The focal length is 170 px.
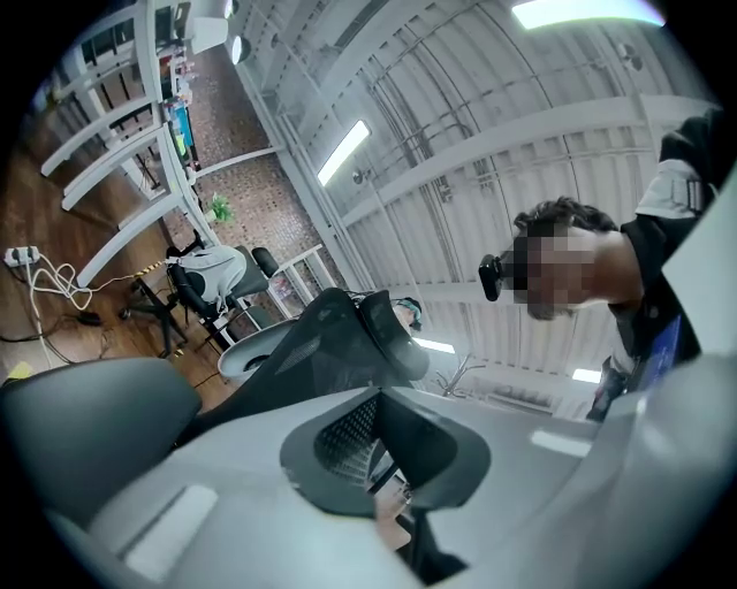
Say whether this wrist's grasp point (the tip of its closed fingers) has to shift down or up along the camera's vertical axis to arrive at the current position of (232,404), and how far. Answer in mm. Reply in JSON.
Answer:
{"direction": "down", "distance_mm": 144}

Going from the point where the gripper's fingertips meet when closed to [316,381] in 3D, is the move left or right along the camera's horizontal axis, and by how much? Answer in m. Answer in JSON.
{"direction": "left", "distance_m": 0.142}

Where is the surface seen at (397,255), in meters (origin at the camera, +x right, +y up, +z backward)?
(0.424, 0.704, -2.902)

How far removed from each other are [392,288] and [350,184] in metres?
2.010

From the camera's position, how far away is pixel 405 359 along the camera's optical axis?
0.579m

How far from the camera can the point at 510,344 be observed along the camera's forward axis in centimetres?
221.3

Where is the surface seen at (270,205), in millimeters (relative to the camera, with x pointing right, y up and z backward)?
(-1754, 1571, -2516)

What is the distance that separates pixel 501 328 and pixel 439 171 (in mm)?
2237

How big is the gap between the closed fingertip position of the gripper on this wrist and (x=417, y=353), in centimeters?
54.2

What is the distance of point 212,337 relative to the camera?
1530 mm

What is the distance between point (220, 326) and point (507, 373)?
4.272 m

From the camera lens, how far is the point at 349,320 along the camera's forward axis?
1.609ft

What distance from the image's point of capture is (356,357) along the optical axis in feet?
1.567

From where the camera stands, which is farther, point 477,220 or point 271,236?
point 271,236

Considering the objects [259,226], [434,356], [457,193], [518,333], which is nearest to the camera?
[457,193]

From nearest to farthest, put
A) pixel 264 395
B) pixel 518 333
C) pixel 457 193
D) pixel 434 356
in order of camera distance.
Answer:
pixel 264 395, pixel 457 193, pixel 518 333, pixel 434 356

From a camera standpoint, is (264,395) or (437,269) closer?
(264,395)

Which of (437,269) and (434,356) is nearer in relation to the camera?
(437,269)

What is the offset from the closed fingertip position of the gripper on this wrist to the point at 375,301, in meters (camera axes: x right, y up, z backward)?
(0.002, 0.038, -0.431)

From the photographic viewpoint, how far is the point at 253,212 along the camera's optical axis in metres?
2.375

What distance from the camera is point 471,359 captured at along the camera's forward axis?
296.0cm

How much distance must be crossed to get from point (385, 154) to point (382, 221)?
0.995 m

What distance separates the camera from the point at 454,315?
275.0 cm

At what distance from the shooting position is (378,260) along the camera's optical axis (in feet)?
10.878

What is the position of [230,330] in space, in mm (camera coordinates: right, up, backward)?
(-1405, -333, -1428)

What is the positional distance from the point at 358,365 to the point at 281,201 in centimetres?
324.1

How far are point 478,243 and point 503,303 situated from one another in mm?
765
